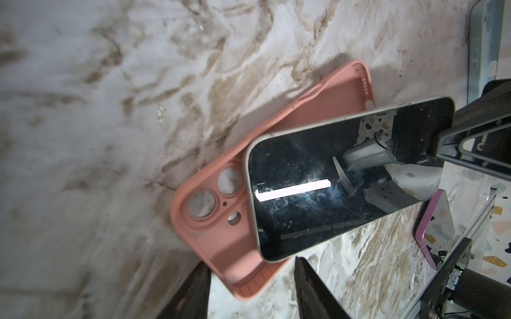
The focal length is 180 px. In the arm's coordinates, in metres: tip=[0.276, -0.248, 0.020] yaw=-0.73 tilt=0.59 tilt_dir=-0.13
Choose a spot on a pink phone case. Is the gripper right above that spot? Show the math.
Pink phone case: pixel (221, 249)
Going straight down, the gripper lands at: (240, 259)
Error right in the image ≈ -0.012 m
Error up in the image ≈ 0.008 m
Image right, in the arm's axes = (cos(yaw), sin(yaw)) = (cos(-0.73), sin(-0.73)) = (0.745, -0.667)
Image up, in the arm's axes = (-sin(yaw), cos(yaw)) = (0.667, 0.745)
Move = error right · image right + error up · image up = -0.012 · (0.745, -0.667) + 0.008 · (0.667, 0.745) = (-0.004, 0.014) m
Goal = tip + move = (0.276, -0.248) + (-0.004, 0.014) = (0.272, -0.234) m
Distance to move = √((-0.004)² + 0.014²) = 0.015 m
Lined up (within 0.02 m)? 0.015 < 0.02, so yes
